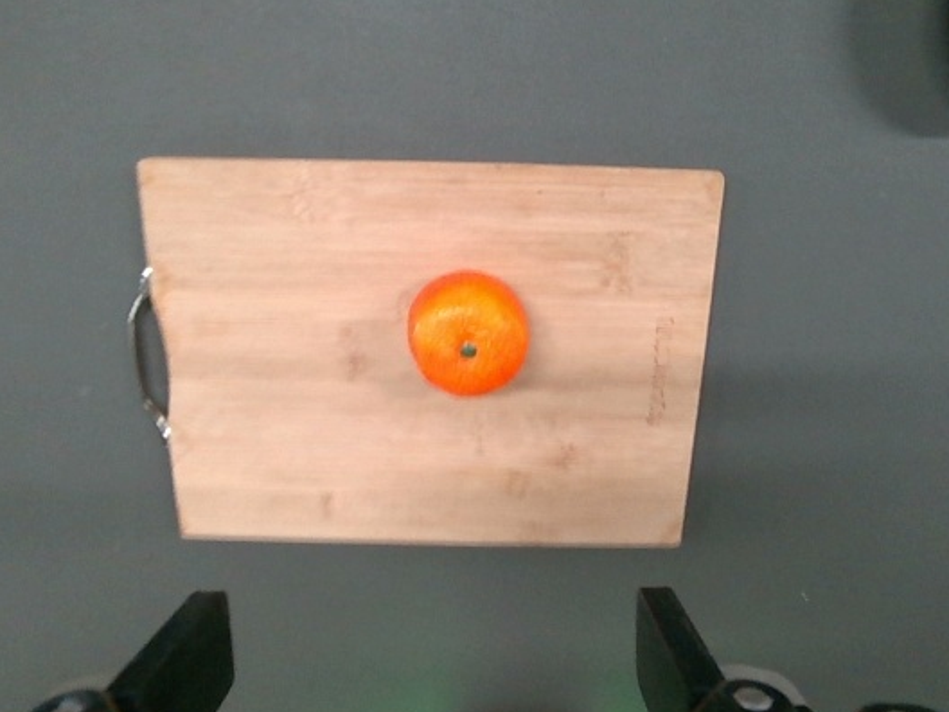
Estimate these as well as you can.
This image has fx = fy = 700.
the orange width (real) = 64 millimeters
